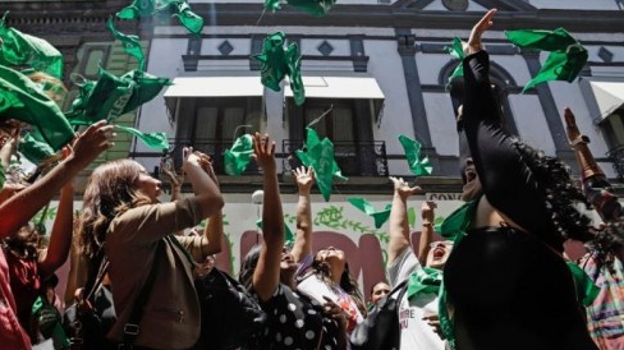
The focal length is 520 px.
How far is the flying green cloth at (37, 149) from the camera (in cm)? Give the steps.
Edge pixels: (24, 132), (48, 158)
True size ≈ 25.2 cm
Apparent size = √((48 - 24)² + (158 - 132)²) = 35 px
Depth = focal length · true size / apparent size = 520 · 25.2 / 35 = 374.4 cm
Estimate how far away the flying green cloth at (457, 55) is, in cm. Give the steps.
Edge pixels: (454, 37), (455, 78)
True size ≈ 22.9 cm
Apparent size = √((455 - 454)² + (78 - 37)²) = 41 px
Depth = focal length · true size / apparent size = 520 · 22.9 / 41 = 290.4 cm
